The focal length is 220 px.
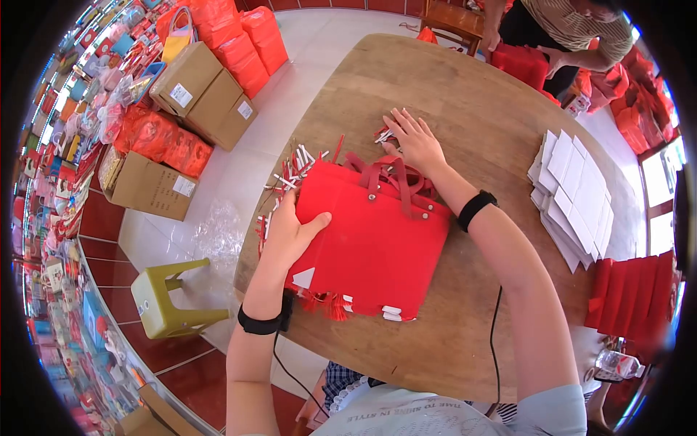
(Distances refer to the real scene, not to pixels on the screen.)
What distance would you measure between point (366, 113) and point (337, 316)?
38.1 cm

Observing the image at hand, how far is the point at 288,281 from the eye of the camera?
319 mm

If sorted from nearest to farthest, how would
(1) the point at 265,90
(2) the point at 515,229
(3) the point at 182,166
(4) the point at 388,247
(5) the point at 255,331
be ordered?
(2) the point at 515,229 < (5) the point at 255,331 < (4) the point at 388,247 < (3) the point at 182,166 < (1) the point at 265,90

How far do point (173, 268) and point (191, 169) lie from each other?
0.64m

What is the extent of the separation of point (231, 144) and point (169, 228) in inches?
89.52

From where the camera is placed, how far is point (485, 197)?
0.27 meters

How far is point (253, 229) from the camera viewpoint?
15.28 inches

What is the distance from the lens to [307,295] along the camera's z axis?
1.134 feet

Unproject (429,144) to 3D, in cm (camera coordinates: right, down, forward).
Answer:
(13.4, -13.1, 35.1)

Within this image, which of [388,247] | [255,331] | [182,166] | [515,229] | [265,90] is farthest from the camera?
[265,90]

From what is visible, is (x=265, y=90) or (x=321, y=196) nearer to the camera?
(x=321, y=196)

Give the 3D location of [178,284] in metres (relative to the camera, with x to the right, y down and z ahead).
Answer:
(-1.160, 0.429, 1.124)

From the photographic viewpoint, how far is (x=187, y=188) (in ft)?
3.79

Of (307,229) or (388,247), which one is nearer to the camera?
(307,229)

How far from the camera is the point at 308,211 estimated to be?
1.026ft

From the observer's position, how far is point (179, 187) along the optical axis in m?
1.09

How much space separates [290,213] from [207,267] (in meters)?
1.20

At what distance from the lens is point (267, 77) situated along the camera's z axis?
1306mm

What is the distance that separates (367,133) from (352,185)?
144mm

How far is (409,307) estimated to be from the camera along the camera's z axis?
33.3 cm

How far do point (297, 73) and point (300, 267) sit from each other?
175.3cm

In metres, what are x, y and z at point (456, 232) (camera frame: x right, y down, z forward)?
(0.175, 0.019, 0.343)

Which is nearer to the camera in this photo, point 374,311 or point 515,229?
point 515,229
